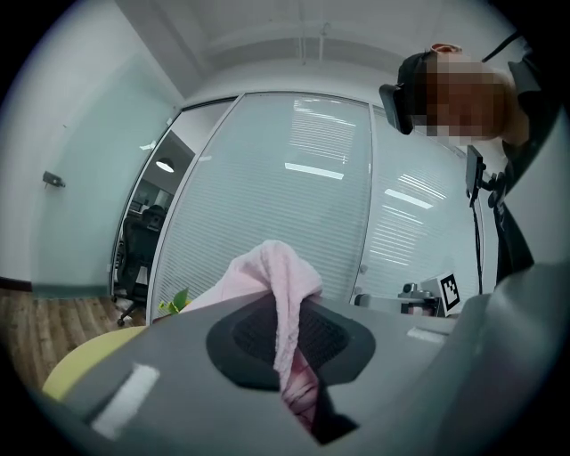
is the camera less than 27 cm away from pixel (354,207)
no
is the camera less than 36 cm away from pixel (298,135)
no
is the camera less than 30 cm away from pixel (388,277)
no
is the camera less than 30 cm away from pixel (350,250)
no
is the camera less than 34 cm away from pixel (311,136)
no
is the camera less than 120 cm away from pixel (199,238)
yes
